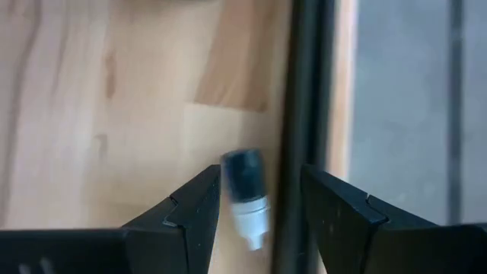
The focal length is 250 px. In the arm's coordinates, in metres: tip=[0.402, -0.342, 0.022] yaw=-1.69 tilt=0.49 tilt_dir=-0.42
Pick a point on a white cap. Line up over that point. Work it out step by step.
White cap: pixel (251, 218)
Spot straight below the gripper: (260, 177)
Gap right in the picture: about -0.005 m
Gap up in the picture: about -0.020 m
Picture right, in the arm's axes = (cos(yaw), sin(yaw)) = (cos(-1.69), sin(-1.69)) = (-0.119, -0.993)
Picture up, in the arm's axes = (-sin(yaw), cos(yaw)) = (0.993, -0.119)
Move = gap right * picture right + gap up * picture up = -0.005 * (-0.119, -0.993) + (-0.020) * (0.993, -0.119) = (-0.019, 0.007) m
Goal = tip + move = (0.402, -0.342) + (-0.019, 0.007) = (0.383, -0.335) m
Length of the move = sqrt((-0.019)^2 + 0.007^2) = 0.02025 m
Lined up before moving (within 0.02 m)? 0.02025 >= 0.02, so no
